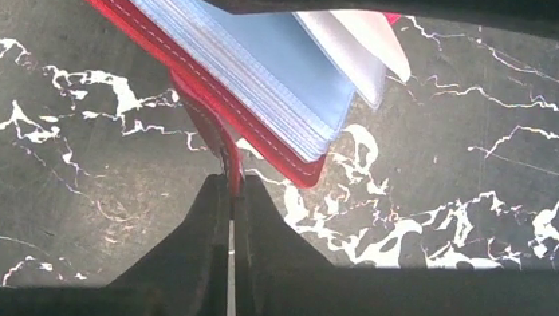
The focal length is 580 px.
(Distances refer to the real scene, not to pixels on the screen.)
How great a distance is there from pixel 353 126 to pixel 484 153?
0.219ft

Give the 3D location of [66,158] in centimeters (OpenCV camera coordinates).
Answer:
(-8.0, 0.0, 21.3)

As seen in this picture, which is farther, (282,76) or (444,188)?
(444,188)

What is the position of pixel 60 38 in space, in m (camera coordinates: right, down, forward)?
(-0.078, -0.043, 0.201)

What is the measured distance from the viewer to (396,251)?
0.27 m

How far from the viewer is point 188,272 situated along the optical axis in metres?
0.08

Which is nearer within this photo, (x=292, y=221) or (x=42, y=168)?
(x=42, y=168)

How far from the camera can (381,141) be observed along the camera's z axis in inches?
9.88

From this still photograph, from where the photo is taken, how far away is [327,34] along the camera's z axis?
0.16m

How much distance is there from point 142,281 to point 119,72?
5.77 inches

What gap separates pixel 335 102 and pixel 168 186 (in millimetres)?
81

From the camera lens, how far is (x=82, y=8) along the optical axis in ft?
0.66

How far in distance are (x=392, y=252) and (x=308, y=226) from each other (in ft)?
0.14

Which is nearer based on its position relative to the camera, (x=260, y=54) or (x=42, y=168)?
(x=260, y=54)

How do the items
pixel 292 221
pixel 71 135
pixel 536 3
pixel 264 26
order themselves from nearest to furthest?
pixel 536 3 → pixel 264 26 → pixel 71 135 → pixel 292 221

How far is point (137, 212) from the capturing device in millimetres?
228

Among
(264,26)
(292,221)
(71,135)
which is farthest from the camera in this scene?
(292,221)

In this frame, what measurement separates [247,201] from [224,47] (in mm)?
67

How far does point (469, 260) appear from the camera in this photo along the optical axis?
0.929 ft

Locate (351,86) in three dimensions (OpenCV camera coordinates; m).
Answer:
(0.022, -0.023, 0.182)

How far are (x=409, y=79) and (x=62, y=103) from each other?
14.0 centimetres

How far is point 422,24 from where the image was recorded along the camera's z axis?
24.1 cm

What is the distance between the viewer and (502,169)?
27.4 centimetres
